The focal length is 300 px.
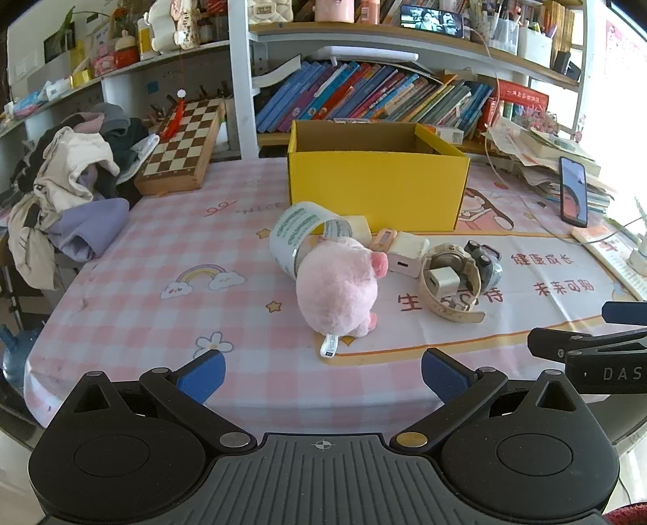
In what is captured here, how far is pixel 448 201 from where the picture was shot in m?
0.380

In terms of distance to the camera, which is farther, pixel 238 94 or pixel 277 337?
pixel 238 94

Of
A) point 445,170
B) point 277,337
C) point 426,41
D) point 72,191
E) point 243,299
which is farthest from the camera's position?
point 426,41

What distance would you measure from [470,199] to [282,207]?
1.131ft

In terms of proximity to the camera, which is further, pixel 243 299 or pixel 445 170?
pixel 445 170

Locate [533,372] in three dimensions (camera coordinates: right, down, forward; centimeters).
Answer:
(20.3, 9.1, 23.2)

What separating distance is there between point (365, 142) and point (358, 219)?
8.92 inches

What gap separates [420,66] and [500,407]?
0.808 meters

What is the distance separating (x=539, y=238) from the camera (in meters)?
0.414

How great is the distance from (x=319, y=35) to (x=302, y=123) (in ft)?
1.091

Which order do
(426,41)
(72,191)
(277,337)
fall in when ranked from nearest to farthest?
(277,337)
(72,191)
(426,41)

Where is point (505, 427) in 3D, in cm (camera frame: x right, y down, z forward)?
(4.4, 3.6, 5.7)

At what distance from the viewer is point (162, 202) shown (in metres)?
0.501

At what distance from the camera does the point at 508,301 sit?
0.306 meters

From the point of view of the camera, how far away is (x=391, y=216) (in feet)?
1.286

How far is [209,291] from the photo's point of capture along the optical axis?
0.321 m

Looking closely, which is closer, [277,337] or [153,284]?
[277,337]

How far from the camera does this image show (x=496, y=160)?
2.145ft

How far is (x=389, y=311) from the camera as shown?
0.983 ft

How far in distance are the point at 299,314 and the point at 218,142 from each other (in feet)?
1.958

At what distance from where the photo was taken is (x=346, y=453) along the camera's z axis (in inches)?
2.19

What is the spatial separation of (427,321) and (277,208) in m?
0.294

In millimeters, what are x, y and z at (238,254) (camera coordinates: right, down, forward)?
(-109, -31, 373)
